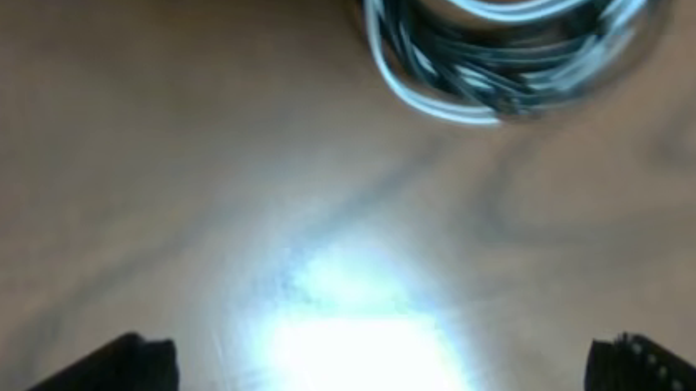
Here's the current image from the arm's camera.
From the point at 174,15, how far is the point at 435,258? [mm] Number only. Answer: 149
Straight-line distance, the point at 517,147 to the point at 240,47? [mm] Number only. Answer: 127
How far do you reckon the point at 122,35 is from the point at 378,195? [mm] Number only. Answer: 120
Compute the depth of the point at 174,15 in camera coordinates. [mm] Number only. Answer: 214
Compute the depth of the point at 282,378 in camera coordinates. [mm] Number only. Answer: 244
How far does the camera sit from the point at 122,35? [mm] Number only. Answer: 213
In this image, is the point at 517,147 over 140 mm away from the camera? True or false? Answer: True.
